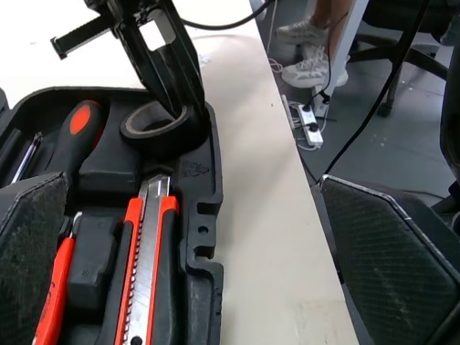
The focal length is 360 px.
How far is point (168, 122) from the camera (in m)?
0.246
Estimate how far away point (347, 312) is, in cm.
18.9
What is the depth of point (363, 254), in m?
0.079
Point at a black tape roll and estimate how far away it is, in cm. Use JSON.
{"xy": [161, 136], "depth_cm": 21.9}
